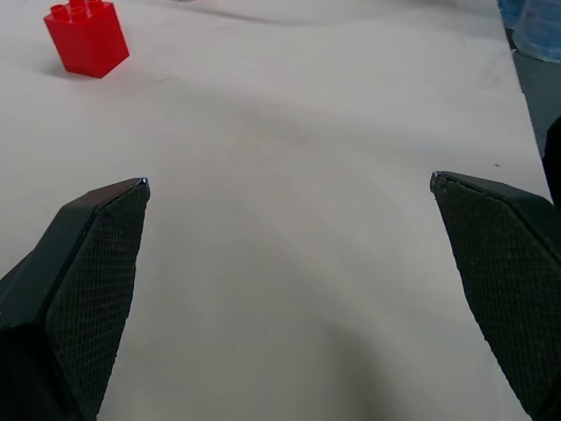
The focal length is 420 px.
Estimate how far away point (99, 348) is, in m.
0.07
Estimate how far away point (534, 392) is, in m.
0.07
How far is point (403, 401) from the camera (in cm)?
11.5
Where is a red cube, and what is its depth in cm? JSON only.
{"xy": [83, 29], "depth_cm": 24.3}
